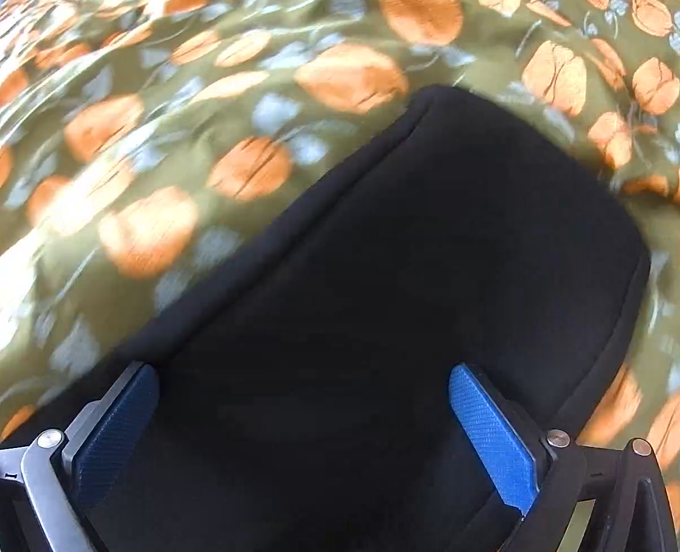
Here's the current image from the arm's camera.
From where the picture was taken, the spot at column 403, row 209 is about 10 cm away.
Comparing the spot at column 571, row 423 with the spot at column 103, row 88, the nearer to the camera is the spot at column 571, row 423.
distance from the spot at column 579, row 419 to the spot at column 403, row 209 is roughly 9 cm
The range from the camera to the black pants at column 392, row 298 is 10 cm.
